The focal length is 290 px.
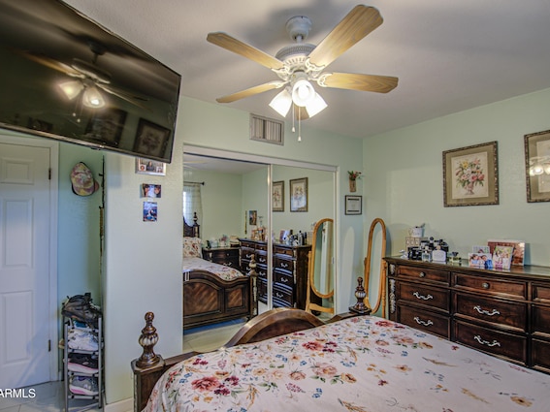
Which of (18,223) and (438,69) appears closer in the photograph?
(438,69)

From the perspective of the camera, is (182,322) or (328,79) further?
(182,322)

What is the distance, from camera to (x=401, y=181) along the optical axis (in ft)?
11.2

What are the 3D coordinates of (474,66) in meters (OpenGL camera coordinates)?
(1.39, 0.97, -2.01)

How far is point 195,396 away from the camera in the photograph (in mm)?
1116

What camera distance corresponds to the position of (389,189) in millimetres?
3549

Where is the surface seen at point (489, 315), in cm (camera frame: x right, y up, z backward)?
(168, -86, -226)

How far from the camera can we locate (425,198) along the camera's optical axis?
10.5 ft

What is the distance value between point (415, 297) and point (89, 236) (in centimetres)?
311

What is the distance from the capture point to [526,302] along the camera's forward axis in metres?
2.08

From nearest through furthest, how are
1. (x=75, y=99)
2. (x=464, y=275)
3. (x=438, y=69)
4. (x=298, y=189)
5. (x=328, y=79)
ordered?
(x=75, y=99) → (x=328, y=79) → (x=438, y=69) → (x=464, y=275) → (x=298, y=189)

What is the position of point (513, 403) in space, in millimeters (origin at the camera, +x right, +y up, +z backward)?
(884, -733, -1066)

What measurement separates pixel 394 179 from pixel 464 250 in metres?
1.08

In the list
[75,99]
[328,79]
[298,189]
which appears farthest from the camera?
[298,189]

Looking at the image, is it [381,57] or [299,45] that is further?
[381,57]

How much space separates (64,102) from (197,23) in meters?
0.80

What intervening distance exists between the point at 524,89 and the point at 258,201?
2.54 m

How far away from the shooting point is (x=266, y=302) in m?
3.17

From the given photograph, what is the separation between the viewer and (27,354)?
248 centimetres

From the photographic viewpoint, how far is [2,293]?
241cm

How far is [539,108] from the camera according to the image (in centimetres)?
241

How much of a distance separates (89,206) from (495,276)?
3.50 m

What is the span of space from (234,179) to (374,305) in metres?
2.32
